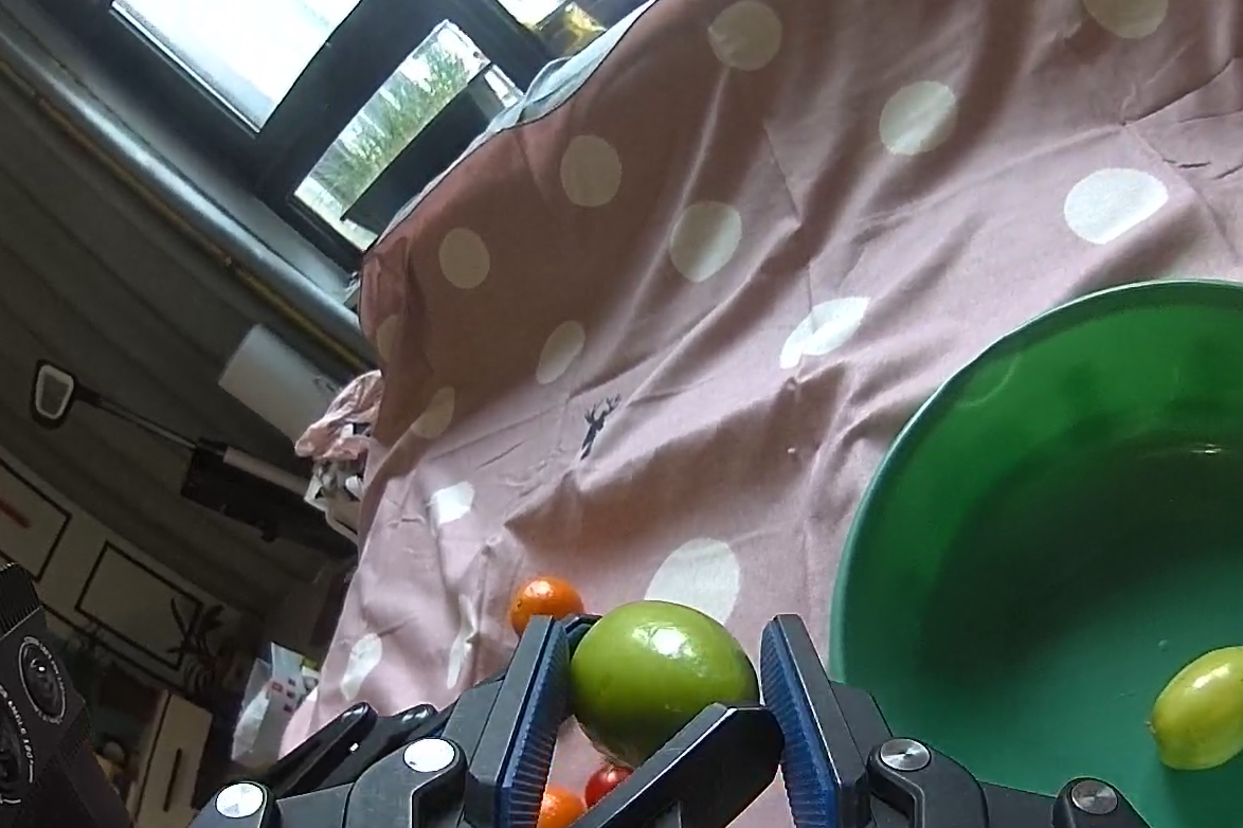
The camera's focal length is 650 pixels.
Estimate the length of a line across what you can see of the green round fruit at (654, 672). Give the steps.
Actual size ≈ 3.3 cm
Edge pixels: (575, 716), (728, 632)
Size in pixels = √((728 − 575)² + (716 − 632)²) = 175 px
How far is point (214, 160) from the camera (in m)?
1.136
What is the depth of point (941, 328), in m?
0.327
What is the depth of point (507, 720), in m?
0.088
